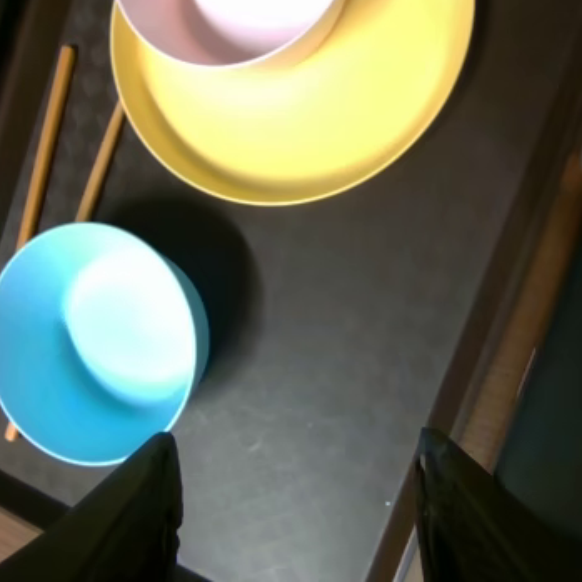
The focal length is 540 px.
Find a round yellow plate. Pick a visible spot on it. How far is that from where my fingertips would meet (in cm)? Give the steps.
Where the fingertips would meet: at (285, 478), depth ≈ 9.5 cm
Round yellow plate: at (267, 132), depth ≈ 28.6 cm
Ahead = object depth - fingertip depth = 28.6 - 9.5 = 19.1 cm
Right of the fingertips ≈ -1.0 cm
Down from the fingertips ≈ -11.2 cm
Distance = √(ahead² + right² + down²) = √(19.1² + (-1.0)² + (-11.2)²) = 22.2 cm
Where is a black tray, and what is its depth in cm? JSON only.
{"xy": [352, 282], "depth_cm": 28.0}
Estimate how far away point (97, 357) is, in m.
0.312
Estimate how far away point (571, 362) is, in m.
0.255
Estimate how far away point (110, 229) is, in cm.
26.1
